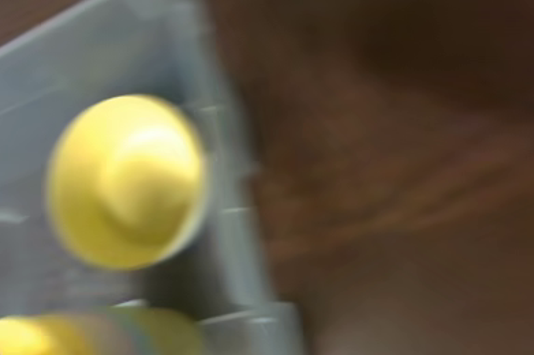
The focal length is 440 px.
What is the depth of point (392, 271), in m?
0.30
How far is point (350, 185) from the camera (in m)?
0.31
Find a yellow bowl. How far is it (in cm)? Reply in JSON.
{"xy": [126, 175], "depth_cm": 34.6}
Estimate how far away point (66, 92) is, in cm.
29.8
